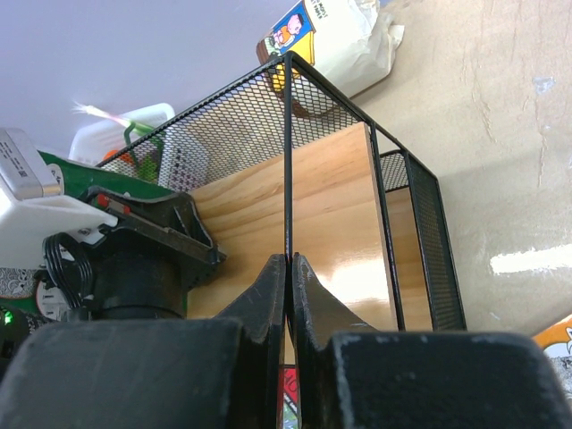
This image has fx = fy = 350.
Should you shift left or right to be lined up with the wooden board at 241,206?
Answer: Left.
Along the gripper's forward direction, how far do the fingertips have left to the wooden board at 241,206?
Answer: 10.8 centimeters.
